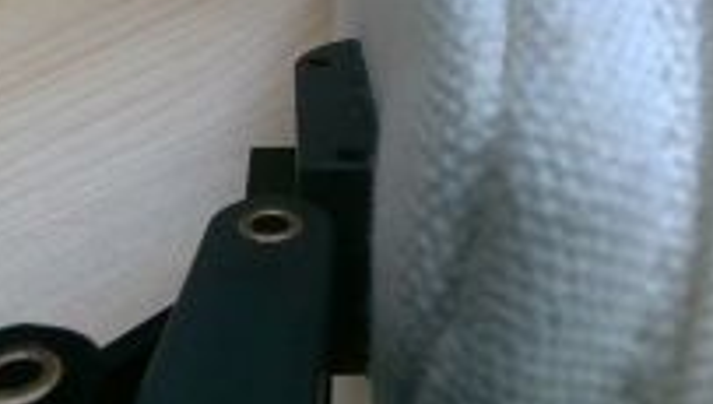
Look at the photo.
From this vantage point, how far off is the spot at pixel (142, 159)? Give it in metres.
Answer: 0.193
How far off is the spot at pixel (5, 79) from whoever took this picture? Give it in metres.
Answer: 0.193
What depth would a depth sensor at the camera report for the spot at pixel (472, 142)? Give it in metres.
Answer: 0.067
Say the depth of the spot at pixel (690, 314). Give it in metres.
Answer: 0.060
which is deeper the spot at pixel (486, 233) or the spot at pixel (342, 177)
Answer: spot at pixel (342, 177)
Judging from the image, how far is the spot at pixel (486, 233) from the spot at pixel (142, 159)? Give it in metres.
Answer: 0.143
